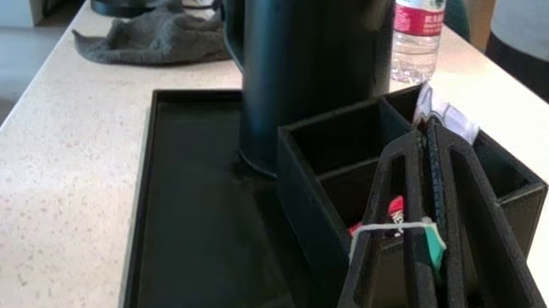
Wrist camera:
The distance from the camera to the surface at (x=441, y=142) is 113 mm.
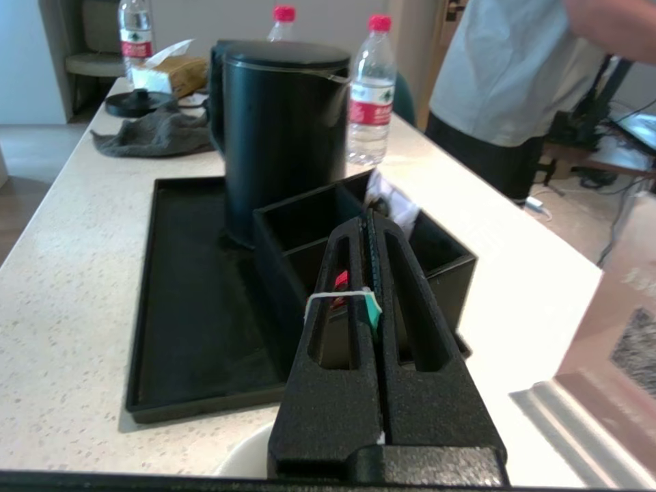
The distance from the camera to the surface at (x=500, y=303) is 406 mm.
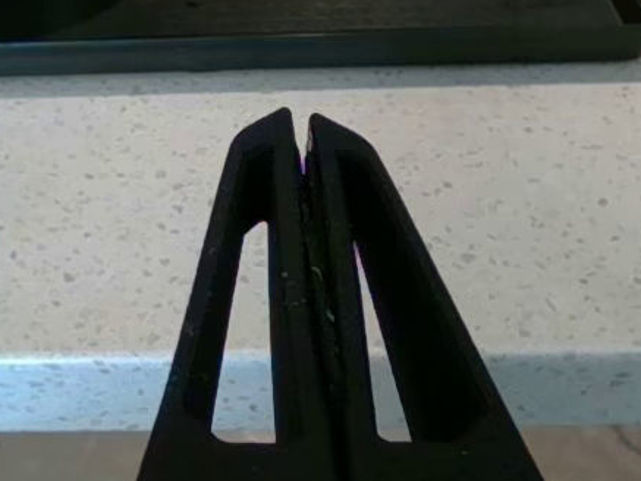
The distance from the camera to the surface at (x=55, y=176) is 336 mm.
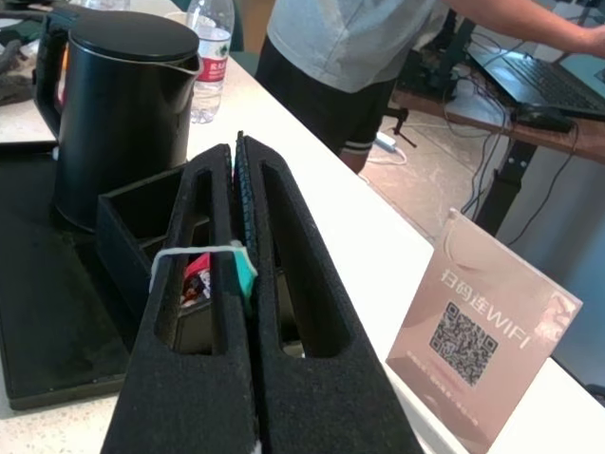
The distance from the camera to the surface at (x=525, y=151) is 1451 mm.
